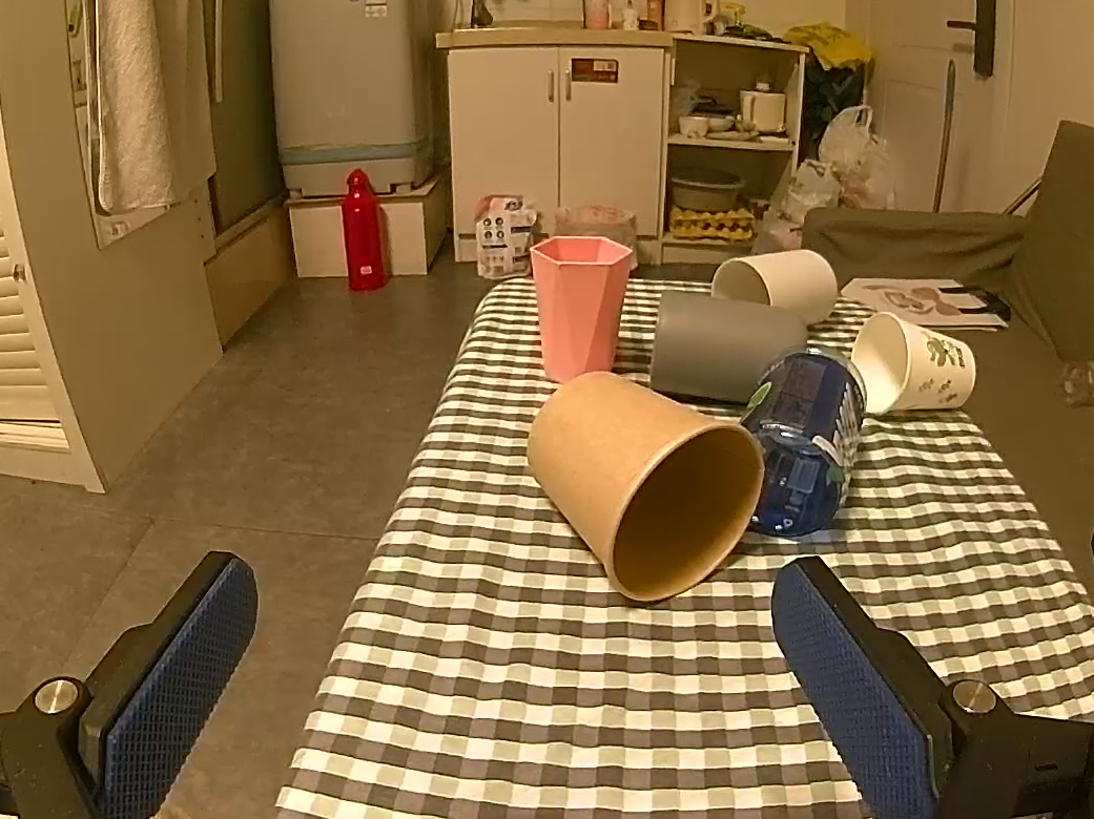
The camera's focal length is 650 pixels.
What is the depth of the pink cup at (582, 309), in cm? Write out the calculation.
Physical size ~ 5.7 cm
Opposite edges: (538, 309), (621, 309)
Size in pixels = 621 - 538 = 83 px
Distance = focal length * physical size / size in pixels = 650 * 5.7 / 83 = 44.6 cm
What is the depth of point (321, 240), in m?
2.08
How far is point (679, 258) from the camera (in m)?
2.16
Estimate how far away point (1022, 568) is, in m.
0.26
